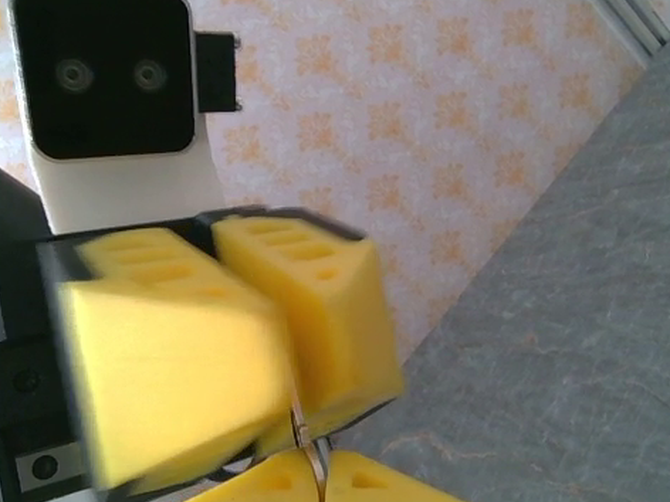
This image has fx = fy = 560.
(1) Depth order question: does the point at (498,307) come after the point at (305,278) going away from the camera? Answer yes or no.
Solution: Yes
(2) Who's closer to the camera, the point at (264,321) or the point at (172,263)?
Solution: The point at (264,321)
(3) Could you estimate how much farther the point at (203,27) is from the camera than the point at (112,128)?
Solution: 52.6 cm
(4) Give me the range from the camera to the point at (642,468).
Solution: 40.0 cm
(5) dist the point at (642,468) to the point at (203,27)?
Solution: 63.4 cm
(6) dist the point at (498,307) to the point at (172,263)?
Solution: 61.0 cm
